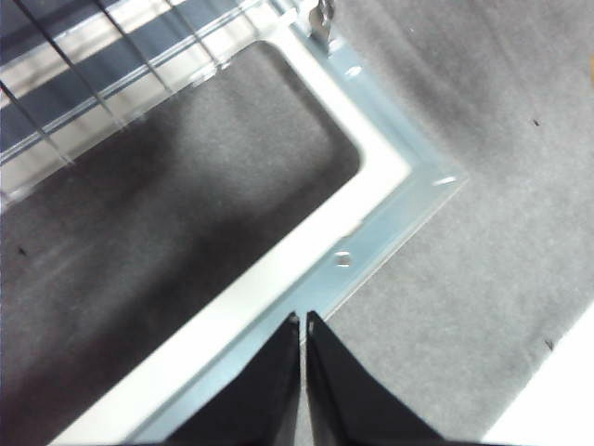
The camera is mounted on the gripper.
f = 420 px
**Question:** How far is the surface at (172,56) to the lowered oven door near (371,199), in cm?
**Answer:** About 13.5cm

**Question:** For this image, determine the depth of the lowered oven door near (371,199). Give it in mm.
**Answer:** About 226mm

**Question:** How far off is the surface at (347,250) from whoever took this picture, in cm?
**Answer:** About 21.7cm

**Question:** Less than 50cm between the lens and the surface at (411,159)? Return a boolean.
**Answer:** True

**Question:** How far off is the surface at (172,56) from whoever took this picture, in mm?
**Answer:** About 234mm

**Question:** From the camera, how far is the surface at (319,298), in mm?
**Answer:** About 208mm

